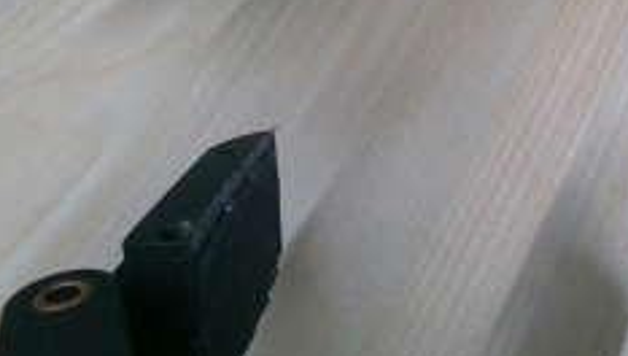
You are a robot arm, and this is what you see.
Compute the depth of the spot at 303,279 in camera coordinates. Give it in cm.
Roughly 11.4cm
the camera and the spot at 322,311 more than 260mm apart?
No
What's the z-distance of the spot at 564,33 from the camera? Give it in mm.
Roughly 128mm
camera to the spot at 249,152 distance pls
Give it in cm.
Roughly 8.7cm
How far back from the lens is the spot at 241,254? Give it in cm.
Roughly 8.0cm
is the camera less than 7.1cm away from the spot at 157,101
No
